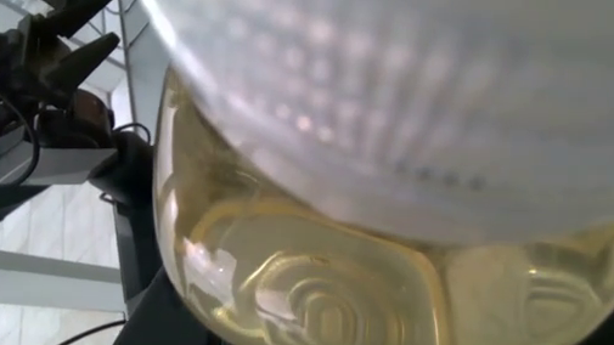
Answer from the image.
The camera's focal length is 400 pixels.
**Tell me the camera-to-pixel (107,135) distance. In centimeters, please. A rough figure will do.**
45 cm

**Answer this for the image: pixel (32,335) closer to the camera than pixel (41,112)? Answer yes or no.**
no

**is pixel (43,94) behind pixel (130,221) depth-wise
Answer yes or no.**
no

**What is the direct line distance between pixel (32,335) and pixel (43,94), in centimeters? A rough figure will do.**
178 cm

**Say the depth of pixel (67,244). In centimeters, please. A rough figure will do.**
187 cm

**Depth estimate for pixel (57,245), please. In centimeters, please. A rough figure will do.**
191 cm

